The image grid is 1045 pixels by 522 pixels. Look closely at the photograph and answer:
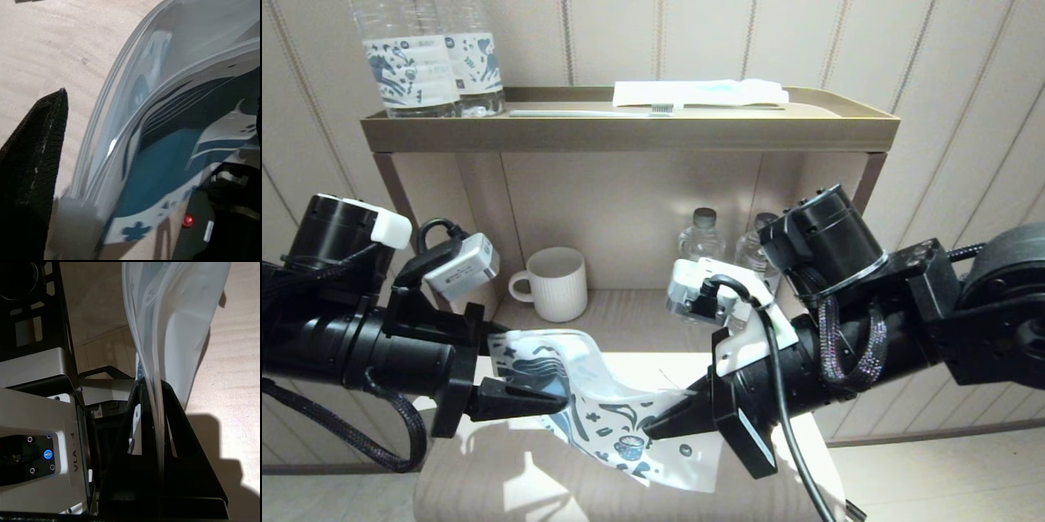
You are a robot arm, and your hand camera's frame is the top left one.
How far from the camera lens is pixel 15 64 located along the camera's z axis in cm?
27.5

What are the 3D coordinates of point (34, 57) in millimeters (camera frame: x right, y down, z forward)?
(-70, -53, 279)

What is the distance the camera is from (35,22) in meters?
0.289

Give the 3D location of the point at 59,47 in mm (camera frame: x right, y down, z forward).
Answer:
(-53, -61, 285)

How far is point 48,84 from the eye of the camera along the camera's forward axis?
273mm

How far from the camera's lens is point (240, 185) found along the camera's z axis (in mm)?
874

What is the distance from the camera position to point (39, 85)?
272mm

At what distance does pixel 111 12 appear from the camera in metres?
0.304

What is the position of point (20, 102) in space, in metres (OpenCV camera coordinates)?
(-0.076, -0.019, 0.266)

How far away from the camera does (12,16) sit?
287 millimetres

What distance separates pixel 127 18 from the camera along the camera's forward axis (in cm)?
30.4

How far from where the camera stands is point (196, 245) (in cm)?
77.0
